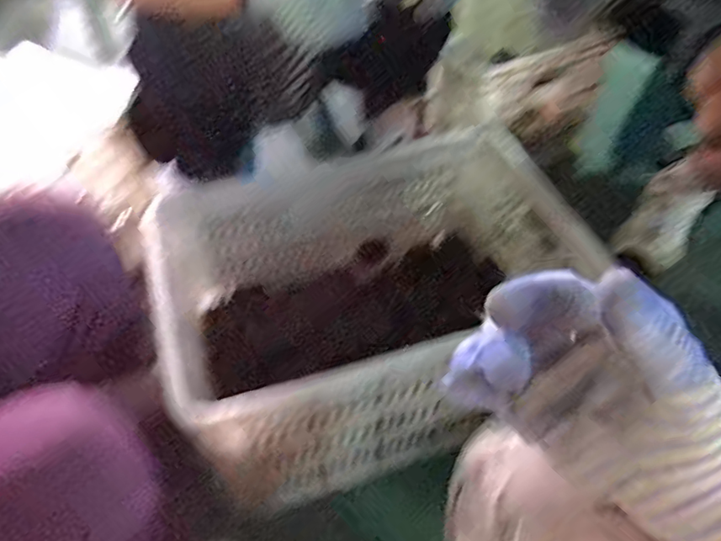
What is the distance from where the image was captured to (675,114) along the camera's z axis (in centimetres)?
105.0

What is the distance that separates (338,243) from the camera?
925mm

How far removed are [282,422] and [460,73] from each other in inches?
29.97

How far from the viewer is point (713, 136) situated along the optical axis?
1.00 metres

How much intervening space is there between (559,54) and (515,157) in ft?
1.43

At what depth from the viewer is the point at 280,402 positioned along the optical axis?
595 mm

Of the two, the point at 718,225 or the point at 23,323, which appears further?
the point at 718,225

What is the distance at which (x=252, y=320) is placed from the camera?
0.91m

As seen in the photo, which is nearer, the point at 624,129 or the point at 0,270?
the point at 0,270

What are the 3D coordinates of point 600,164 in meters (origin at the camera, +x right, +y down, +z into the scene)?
(0.535, -0.235, 1.240)

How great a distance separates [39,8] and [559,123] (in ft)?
6.06

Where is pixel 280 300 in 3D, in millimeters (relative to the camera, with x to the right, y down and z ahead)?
(-129, 50, 905)

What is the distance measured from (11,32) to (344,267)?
1852mm

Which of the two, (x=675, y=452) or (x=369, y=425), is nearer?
(x=675, y=452)

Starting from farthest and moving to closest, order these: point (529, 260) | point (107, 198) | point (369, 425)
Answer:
point (107, 198) > point (529, 260) > point (369, 425)

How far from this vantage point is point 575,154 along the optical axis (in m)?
1.27

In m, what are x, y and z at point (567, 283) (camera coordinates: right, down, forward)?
(0.088, 0.005, 0.233)

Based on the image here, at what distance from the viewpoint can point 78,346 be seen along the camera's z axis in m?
0.63

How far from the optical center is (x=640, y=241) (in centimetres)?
120.1

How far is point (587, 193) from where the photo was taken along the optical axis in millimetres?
1312

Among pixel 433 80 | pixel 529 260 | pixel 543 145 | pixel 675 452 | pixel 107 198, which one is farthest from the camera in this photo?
pixel 543 145

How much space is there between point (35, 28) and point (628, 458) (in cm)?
240.6

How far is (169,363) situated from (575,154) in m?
1.04
